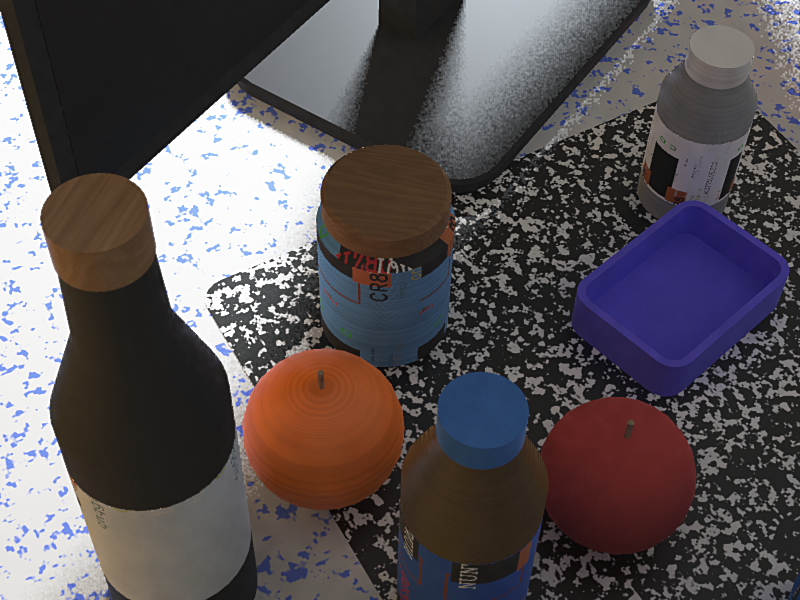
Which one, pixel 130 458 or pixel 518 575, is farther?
pixel 518 575

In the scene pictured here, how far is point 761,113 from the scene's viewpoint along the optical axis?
731 millimetres

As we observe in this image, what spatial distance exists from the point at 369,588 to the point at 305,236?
19.7 cm

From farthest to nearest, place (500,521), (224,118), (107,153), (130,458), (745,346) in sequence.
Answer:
(224,118), (745,346), (107,153), (500,521), (130,458)

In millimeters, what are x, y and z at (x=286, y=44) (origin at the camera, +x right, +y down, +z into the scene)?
(-64, -144, 744)

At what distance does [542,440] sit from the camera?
0.597 m

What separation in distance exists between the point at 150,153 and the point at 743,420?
29.2 centimetres

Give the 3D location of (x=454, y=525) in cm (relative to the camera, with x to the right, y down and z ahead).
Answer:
(1.9, 7.7, 44.8)

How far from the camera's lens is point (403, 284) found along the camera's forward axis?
56.6 centimetres

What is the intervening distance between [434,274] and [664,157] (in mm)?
151

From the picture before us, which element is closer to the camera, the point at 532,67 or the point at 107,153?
the point at 107,153

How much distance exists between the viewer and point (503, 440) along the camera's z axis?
42.4 cm

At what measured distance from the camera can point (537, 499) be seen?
1.496 feet

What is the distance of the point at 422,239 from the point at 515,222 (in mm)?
136

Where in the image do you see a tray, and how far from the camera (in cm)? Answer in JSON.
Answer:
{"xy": [678, 297], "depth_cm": 64.5}

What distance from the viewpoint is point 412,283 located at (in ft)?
1.863

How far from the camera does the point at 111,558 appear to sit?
1.573 feet

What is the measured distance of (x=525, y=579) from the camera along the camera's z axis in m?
0.496
